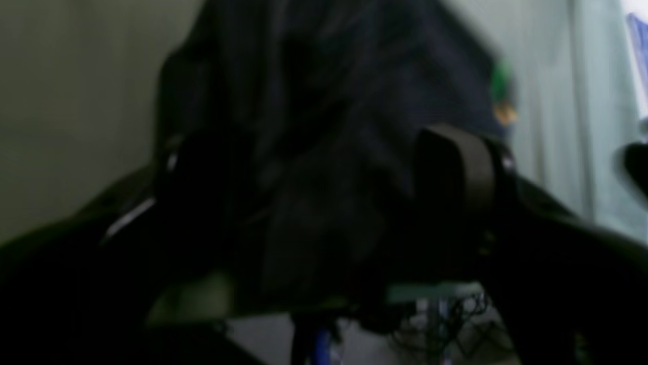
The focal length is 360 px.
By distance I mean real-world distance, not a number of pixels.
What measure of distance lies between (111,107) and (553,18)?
1.593 ft

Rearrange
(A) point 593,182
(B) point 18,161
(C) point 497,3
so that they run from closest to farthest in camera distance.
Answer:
(B) point 18,161 → (C) point 497,3 → (A) point 593,182

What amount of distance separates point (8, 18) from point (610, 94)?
2.103ft

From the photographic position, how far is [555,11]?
0.425 metres

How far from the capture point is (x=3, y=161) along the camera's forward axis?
0.123m

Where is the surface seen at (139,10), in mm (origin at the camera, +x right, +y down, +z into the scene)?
(-81, -75, 155)

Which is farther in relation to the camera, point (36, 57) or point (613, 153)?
point (613, 153)

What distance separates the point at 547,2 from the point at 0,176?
52.2 centimetres

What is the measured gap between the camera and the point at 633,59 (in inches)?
22.80

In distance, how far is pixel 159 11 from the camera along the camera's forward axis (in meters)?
0.159

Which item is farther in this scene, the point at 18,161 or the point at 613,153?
the point at 613,153

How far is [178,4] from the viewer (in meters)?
0.165

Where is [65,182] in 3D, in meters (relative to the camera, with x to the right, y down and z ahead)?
(-0.096, 0.000, 0.133)

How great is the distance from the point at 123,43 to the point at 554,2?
489 mm

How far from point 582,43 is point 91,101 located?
0.561 m

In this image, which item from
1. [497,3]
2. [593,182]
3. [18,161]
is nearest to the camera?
[18,161]

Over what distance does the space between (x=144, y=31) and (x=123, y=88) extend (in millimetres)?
28

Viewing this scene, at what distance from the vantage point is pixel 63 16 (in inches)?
5.44

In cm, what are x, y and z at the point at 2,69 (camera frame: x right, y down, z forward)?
(-11.5, -4.0, 12.5)

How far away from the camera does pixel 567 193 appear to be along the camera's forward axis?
39.1 cm

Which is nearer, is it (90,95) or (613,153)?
(90,95)

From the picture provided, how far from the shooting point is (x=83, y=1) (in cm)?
14.3

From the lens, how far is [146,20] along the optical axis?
156mm
